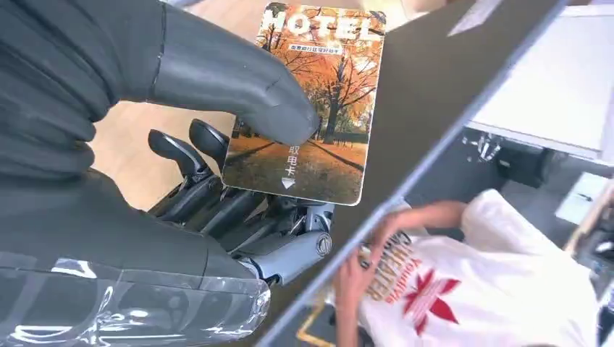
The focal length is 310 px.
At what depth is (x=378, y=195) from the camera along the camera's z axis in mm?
162

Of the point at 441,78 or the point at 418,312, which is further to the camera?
the point at 418,312

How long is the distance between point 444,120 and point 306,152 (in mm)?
94

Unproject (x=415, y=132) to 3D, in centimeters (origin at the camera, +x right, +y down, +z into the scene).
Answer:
(6.2, -2.5, 18.1)

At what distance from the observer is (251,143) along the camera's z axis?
0.12m

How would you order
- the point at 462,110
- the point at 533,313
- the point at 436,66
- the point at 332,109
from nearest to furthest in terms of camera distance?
the point at 332,109 < the point at 462,110 < the point at 436,66 < the point at 533,313

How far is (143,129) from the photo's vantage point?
0.30m

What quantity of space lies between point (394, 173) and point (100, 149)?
264 mm

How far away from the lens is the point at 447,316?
0.68m

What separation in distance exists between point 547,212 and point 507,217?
3089mm

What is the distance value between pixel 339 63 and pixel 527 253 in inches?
28.92

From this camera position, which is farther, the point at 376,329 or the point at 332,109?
the point at 376,329

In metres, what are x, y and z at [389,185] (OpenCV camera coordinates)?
(0.042, 0.005, 0.162)

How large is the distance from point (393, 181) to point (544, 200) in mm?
3833

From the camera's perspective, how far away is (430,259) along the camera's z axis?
76.8 cm

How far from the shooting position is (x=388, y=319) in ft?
2.42

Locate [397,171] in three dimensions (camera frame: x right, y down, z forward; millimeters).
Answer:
(48, -2, 165)

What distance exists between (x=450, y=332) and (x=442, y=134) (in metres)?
0.65

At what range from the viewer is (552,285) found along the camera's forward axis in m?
0.61

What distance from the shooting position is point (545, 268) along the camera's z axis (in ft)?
2.05

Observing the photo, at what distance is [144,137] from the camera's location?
11.83 inches

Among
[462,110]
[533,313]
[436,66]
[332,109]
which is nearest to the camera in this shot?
[332,109]

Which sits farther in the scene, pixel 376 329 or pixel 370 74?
pixel 376 329
